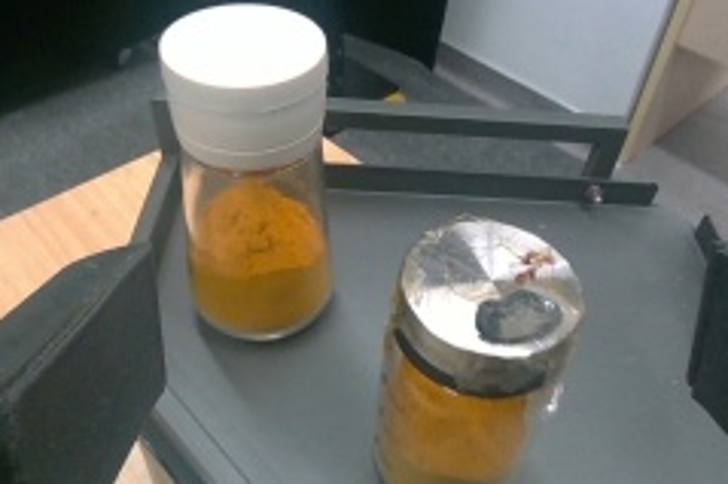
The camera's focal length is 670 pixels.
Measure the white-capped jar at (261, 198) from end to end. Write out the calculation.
True size ≈ 14.1 cm
Edge pixels: (237, 4), (279, 339)
Size in the image = √((279 − 237)² + (339 − 4)²) = 338 px
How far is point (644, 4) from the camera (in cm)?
165.5
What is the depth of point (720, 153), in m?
1.901
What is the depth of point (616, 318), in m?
0.326
